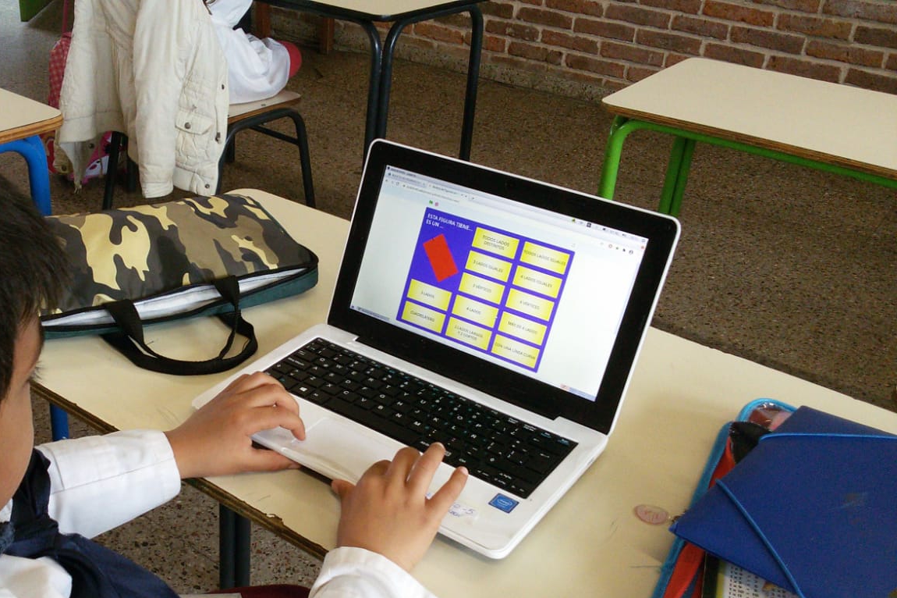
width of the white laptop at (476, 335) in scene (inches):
11.4
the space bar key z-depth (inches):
42.6
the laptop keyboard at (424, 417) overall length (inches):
9.4
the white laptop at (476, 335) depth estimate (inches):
43.8
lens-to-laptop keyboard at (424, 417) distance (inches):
42.6
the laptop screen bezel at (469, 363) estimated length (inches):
10.0
